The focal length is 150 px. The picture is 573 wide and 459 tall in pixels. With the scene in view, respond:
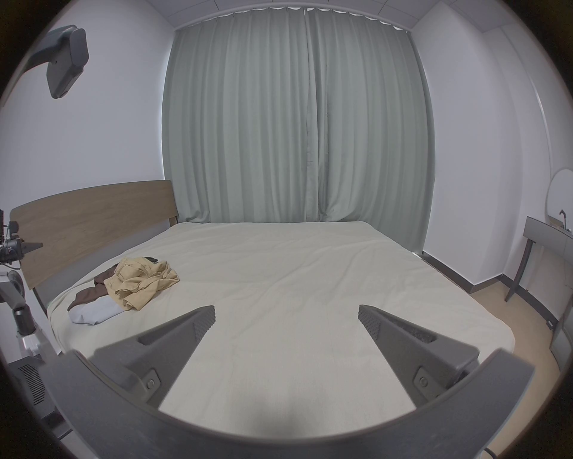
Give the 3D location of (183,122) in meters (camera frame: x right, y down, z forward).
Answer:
(-1.016, -1.063, 1.168)

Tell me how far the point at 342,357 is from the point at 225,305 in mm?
378

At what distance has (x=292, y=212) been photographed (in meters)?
1.50

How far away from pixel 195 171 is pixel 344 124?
4.853ft

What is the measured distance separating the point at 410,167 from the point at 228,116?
1.83m

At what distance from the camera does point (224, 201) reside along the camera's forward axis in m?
1.47

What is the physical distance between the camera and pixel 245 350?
312mm

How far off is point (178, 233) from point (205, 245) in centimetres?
44.9

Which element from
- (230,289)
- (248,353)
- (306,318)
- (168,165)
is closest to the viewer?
(248,353)

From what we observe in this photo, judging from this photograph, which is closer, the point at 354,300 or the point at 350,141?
the point at 354,300

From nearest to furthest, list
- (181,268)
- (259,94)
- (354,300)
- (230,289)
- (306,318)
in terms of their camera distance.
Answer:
(306,318) → (354,300) → (230,289) → (181,268) → (259,94)

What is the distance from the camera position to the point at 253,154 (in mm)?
1302

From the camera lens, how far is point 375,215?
143.3 cm

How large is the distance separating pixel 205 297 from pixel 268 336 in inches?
11.03

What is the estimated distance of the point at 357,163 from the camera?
1.27m

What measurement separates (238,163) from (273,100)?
2.207 feet

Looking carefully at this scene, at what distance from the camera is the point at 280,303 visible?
46.8cm

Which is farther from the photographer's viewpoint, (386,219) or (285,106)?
(386,219)

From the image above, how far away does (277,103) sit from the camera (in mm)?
1152

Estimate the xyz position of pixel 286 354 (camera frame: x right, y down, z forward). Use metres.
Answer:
(0.002, 0.294, 0.305)

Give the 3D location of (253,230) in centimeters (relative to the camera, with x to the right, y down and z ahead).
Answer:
(-25.6, 0.7, 122.5)

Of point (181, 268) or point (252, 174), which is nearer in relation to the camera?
point (181, 268)

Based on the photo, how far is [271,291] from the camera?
1.724 feet
